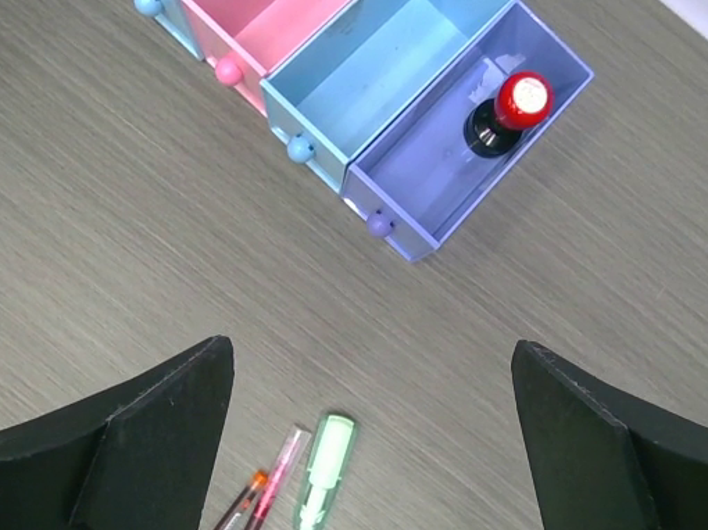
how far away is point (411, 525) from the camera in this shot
about 37.8 cm
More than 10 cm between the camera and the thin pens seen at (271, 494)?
yes
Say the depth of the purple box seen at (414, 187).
about 41.2 cm
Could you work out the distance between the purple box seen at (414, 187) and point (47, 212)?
about 26.5 cm
